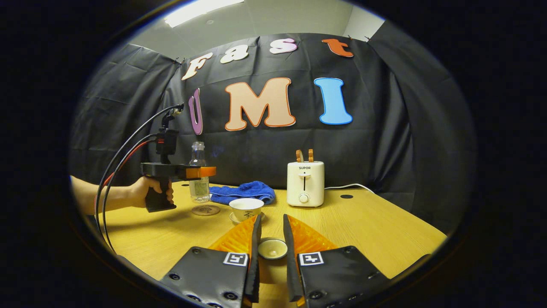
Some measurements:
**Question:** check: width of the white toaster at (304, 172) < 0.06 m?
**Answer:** no

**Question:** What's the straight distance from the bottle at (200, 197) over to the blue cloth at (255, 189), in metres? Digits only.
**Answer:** 0.23

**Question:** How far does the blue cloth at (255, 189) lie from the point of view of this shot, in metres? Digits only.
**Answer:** 0.53

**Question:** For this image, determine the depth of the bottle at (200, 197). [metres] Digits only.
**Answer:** 0.35

